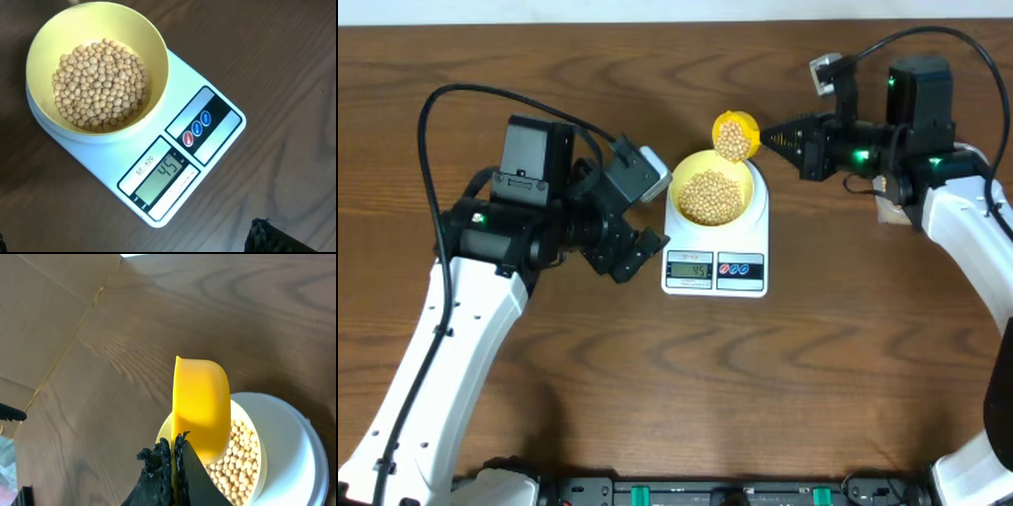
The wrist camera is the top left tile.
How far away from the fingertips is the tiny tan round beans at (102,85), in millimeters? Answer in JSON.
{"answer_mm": 200}
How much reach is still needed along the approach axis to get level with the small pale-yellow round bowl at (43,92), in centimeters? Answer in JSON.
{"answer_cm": 18.0}
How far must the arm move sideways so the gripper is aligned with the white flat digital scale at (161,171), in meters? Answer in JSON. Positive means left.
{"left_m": -0.035}
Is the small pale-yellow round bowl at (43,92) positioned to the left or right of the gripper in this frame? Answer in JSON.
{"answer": "left"}
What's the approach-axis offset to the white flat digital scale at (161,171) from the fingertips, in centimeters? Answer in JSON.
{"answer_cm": 17.2}
